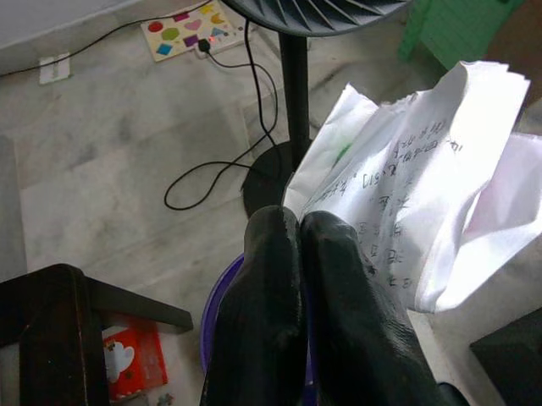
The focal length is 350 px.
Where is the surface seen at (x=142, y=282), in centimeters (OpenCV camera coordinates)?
(-30.0, 18.4, 80.1)

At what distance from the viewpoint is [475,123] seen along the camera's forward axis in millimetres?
94

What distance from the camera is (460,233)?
8.4cm

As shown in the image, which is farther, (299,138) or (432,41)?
(432,41)

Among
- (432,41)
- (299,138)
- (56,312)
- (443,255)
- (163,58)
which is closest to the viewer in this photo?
(443,255)

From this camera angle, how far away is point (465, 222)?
8.6cm

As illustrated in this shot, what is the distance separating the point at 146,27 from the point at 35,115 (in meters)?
0.440

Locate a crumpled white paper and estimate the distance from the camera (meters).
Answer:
(416,195), 0.089 meters

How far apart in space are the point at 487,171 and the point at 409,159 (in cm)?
2.0

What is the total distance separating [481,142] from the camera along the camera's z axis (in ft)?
0.306

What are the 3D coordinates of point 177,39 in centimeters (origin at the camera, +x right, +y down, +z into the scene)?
(-30.0, -52.2, 109.3)

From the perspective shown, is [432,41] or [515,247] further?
[432,41]

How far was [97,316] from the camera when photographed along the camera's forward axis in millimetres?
391

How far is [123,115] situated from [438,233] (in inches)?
41.45

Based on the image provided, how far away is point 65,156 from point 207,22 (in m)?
0.610

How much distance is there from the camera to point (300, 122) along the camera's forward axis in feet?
1.913

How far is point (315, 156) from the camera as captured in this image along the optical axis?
0.147 metres

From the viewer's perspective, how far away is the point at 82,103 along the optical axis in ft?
3.339
